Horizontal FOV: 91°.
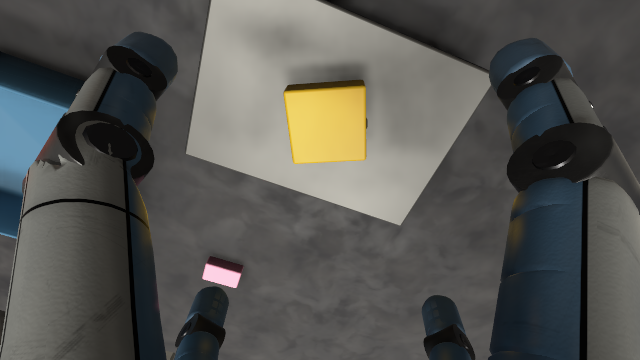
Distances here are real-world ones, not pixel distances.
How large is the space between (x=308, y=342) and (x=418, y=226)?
0.728 feet

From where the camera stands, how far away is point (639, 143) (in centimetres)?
25.0

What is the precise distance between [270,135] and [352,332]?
0.939 feet

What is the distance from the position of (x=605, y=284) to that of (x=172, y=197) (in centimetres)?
31.2

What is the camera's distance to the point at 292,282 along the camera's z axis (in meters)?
0.349

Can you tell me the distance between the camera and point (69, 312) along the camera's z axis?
42 millimetres

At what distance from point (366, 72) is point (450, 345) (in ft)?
0.509

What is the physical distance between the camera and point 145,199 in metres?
0.300

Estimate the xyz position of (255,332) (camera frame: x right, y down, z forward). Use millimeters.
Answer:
(-82, 193, 398)

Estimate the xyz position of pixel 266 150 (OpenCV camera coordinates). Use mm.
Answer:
(-39, -22, 228)

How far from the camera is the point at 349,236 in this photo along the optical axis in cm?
31.2

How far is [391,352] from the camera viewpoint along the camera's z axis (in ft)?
1.331

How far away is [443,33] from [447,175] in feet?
0.377

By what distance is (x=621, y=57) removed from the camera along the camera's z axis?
0.720ft

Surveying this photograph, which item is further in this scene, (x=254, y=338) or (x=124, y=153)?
(x=254, y=338)

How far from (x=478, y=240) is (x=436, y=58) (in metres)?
0.195

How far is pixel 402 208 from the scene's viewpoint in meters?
0.249

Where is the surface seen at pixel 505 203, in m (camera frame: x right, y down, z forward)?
(0.168, 0.021, 0.284)

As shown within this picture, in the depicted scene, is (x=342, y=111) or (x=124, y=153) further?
(x=342, y=111)

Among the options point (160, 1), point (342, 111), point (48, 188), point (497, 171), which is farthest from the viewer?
point (497, 171)

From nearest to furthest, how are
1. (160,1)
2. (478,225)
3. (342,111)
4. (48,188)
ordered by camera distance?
(48,188)
(342,111)
(160,1)
(478,225)

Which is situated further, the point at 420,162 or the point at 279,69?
the point at 420,162

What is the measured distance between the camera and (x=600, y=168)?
52 millimetres
